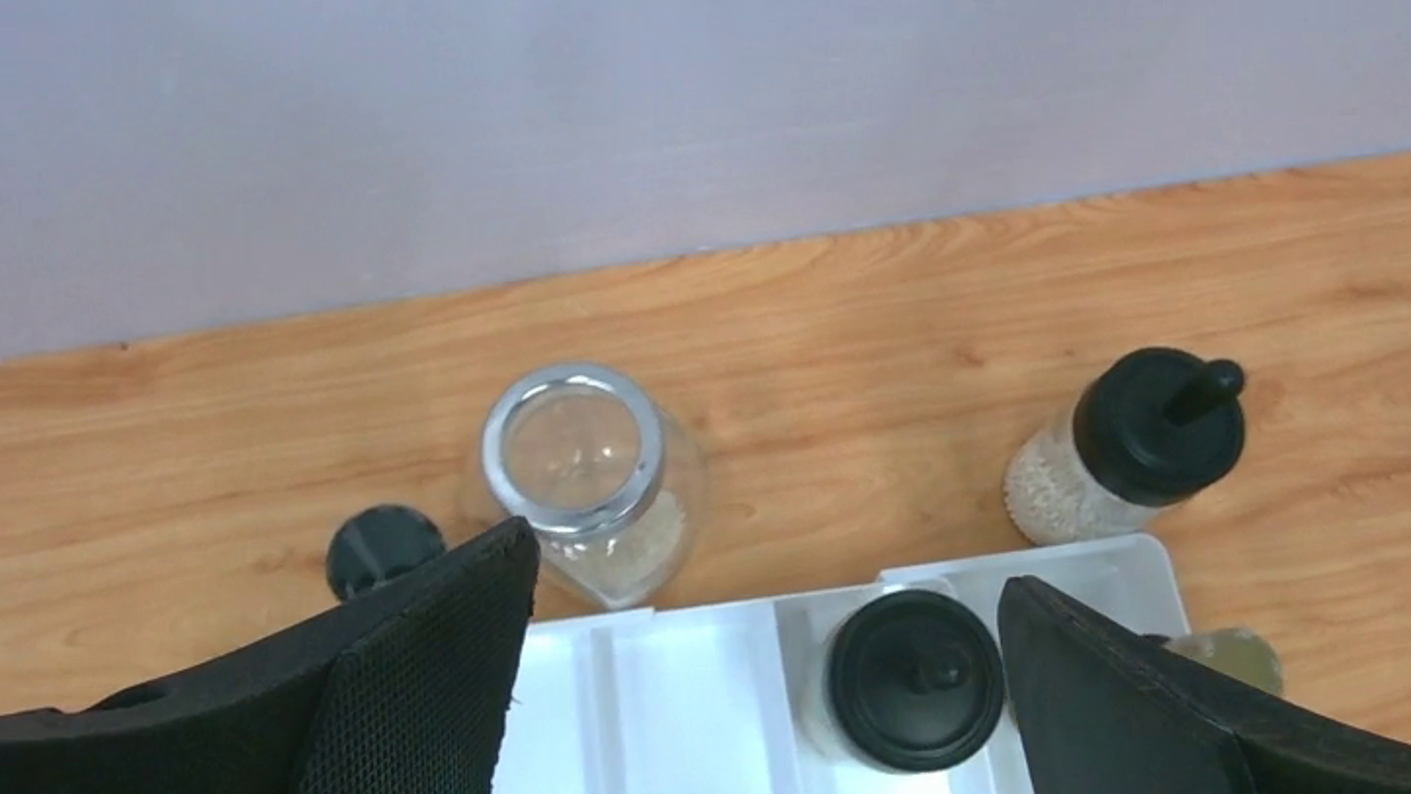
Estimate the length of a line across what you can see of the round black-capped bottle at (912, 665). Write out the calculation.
Real size: about 6.2 cm
Endpoints: (885, 769), (932, 591)
Size in the image = sqrt((932 - 885)^2 + (769 - 591)^2) = 184 px
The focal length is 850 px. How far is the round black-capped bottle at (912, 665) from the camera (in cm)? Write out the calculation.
Depth = focal length * real size / size in the image = 850 * 6.2 / 184 = 28.6 cm
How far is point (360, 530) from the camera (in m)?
0.30
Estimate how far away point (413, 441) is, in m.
0.42
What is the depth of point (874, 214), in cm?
46.8
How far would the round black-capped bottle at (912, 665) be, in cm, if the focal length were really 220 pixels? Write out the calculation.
Depth = focal length * real size / size in the image = 220 * 6.2 / 184 = 7.4 cm
